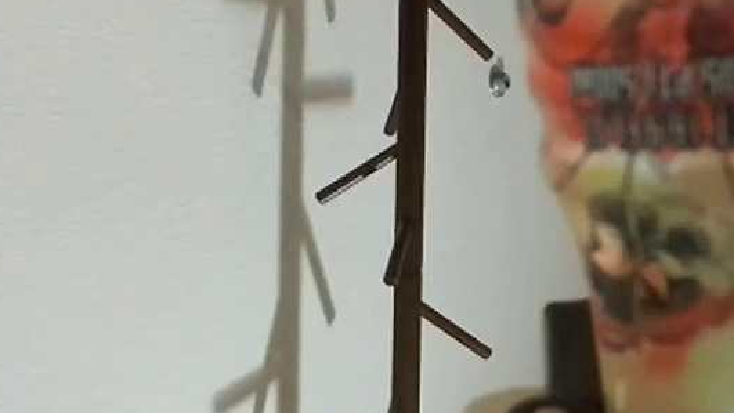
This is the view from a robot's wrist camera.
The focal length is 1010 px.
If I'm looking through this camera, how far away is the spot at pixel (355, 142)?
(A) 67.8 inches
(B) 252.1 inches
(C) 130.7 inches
(A) 67.8 inches
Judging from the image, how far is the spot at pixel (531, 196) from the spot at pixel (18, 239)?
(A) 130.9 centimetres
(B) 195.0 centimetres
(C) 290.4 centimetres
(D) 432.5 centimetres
(A) 130.9 centimetres
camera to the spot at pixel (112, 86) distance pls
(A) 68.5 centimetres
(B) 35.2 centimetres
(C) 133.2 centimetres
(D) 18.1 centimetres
(C) 133.2 centimetres
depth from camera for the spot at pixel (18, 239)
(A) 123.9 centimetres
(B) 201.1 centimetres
(A) 123.9 centimetres
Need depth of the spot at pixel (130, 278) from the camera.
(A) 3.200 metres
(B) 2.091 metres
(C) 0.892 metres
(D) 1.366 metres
(D) 1.366 metres
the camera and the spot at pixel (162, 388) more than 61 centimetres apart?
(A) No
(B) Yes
(B) Yes
